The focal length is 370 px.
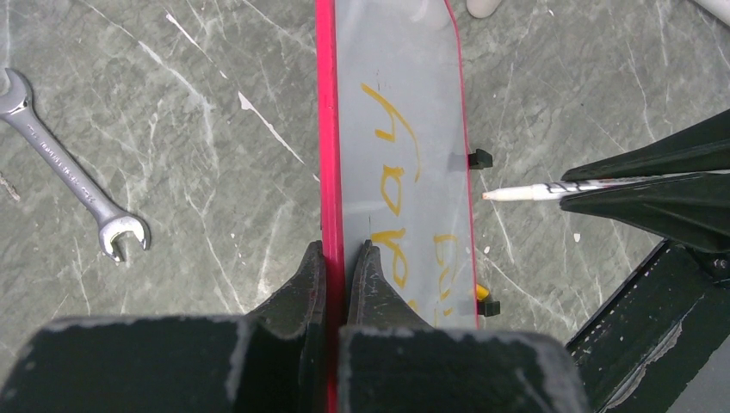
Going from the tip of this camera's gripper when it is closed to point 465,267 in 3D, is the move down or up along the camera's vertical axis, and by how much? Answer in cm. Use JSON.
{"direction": "down", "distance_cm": 3.4}

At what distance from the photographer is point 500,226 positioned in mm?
401

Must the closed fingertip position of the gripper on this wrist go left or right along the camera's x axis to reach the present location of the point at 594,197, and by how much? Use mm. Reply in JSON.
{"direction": "right", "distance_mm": 128}

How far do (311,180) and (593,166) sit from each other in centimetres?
25.5

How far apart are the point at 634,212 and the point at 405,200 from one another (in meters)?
0.12

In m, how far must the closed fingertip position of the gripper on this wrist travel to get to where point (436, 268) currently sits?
0.12

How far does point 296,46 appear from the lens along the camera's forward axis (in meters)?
0.39

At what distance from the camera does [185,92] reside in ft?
1.23

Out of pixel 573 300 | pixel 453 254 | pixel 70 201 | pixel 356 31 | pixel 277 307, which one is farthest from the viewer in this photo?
pixel 573 300

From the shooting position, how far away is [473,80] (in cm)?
41.4

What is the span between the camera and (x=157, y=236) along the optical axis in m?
0.36

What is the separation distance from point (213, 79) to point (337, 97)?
0.29 meters

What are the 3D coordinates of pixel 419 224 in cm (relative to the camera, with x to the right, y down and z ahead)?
(3.3, 0.9, 21.9)

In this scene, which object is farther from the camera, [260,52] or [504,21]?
[504,21]

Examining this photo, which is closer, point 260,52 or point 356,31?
point 356,31

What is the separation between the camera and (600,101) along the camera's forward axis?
1.407 feet

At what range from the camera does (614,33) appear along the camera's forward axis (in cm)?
44.0

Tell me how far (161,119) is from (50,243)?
0.16m

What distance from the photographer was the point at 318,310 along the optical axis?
0.08 m

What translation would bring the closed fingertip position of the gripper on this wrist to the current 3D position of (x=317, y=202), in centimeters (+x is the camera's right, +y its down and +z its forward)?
(-4.2, -2.4, 23.0)

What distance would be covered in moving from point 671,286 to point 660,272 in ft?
0.06

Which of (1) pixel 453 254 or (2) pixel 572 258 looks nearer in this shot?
(1) pixel 453 254

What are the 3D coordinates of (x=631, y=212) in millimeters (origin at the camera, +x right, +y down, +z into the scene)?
(139, 2, 192)

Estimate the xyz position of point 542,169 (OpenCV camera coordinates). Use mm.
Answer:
(200, -44, 413)

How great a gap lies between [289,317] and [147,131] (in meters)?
0.37

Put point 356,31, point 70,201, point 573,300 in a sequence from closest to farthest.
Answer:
point 356,31
point 70,201
point 573,300

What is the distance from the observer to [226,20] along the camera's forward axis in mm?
388
